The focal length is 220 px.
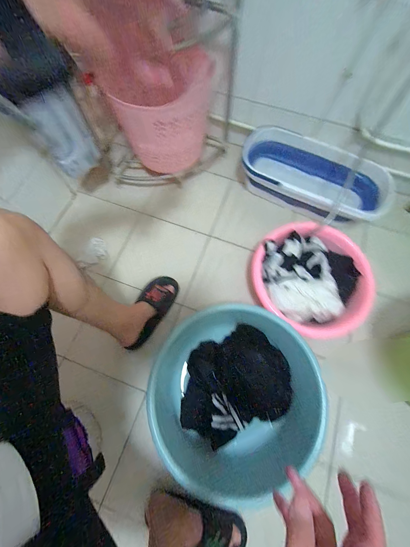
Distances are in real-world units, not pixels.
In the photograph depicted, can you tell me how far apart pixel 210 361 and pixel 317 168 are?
83.5 cm

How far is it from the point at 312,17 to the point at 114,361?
1.198 metres

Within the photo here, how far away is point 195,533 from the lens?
55.1 centimetres

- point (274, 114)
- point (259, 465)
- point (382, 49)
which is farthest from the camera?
point (274, 114)

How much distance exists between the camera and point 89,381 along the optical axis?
714mm

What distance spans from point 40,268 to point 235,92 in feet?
2.984

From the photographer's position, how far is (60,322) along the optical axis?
70.5cm

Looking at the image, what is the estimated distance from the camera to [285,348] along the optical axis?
0.709 m

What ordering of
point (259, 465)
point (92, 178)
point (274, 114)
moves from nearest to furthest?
1. point (259, 465)
2. point (274, 114)
3. point (92, 178)

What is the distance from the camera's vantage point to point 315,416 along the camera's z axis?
59.3 centimetres

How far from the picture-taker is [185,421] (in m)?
0.682

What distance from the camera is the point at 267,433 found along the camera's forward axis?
64.0 centimetres

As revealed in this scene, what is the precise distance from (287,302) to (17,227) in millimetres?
678

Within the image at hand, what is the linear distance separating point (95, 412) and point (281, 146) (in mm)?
1152

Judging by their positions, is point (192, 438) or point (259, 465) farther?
point (192, 438)

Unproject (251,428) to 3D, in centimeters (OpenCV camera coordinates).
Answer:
(14.2, 47.2, 67.4)

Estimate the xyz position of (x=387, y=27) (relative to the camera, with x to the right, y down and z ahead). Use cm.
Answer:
(48.9, -65.9, 59.3)

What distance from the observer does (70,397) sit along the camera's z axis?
0.687m

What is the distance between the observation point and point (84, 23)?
53.1 centimetres

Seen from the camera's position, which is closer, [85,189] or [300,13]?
[300,13]

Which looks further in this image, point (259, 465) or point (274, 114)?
point (274, 114)

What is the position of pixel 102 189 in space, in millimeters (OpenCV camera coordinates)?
(-439, -362, 954)

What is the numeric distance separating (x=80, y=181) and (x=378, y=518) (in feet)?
3.909
